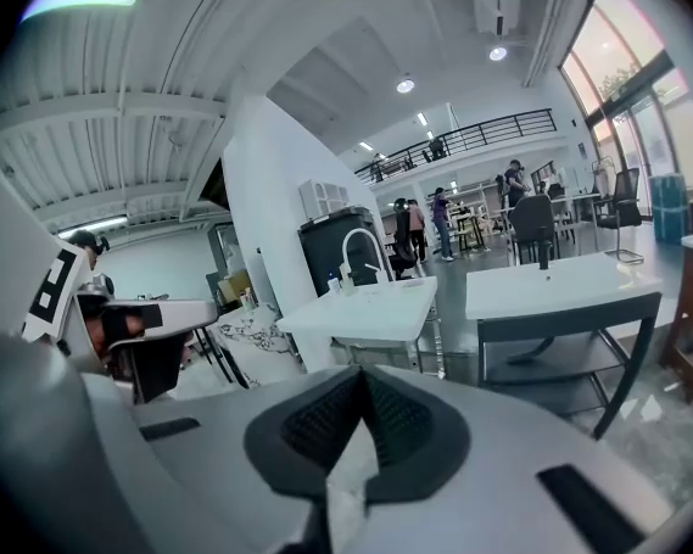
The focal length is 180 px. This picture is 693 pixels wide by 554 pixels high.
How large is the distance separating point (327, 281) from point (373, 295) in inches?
23.03

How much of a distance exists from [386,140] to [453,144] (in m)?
2.15

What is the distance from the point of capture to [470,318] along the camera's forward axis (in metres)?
0.47

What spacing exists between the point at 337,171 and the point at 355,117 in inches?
122.77

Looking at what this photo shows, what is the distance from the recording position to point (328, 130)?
16.765 feet

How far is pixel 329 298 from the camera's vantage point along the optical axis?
106.3cm

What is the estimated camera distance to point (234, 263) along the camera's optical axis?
253.8 cm

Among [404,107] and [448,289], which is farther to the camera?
[404,107]

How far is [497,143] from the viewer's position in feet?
11.25

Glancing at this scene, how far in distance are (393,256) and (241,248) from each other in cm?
174.9

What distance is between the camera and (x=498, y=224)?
12.631 ft

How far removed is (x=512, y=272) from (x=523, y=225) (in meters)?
1.08

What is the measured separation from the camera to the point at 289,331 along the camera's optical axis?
817 mm

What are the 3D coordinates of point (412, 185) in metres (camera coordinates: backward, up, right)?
(-5.061, 2.818, 1.986)

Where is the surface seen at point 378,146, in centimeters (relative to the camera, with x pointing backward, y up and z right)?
(-534.1, 439.6, 100.2)

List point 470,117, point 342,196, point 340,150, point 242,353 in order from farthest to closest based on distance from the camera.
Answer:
point 340,150
point 470,117
point 342,196
point 242,353

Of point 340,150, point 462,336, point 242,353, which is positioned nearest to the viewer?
point 462,336

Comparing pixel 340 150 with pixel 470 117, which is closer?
pixel 470 117

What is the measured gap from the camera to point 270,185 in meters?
1.22

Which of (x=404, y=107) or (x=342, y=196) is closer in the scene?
(x=342, y=196)

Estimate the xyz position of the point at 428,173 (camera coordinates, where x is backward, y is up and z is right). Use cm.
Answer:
(-476.5, 313.7, 241.6)

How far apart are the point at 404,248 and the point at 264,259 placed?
4.756 feet

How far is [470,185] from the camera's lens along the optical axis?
14.416 ft
